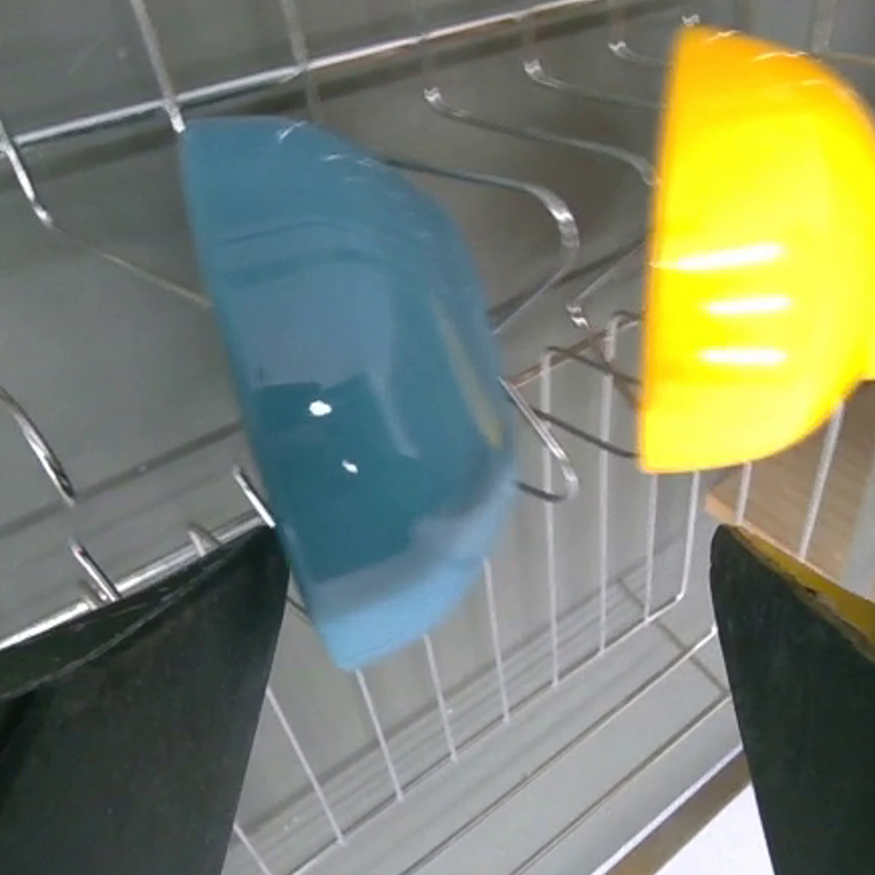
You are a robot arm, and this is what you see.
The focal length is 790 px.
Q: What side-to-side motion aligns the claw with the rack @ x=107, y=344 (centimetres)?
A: 9.9 left
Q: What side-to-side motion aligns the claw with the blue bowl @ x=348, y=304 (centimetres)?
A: 2.4 left
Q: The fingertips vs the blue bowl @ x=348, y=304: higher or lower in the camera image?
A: lower
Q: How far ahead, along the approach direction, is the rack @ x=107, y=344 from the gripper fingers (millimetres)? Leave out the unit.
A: 64
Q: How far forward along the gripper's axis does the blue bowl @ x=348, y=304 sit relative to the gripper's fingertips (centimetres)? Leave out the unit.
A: 2.1
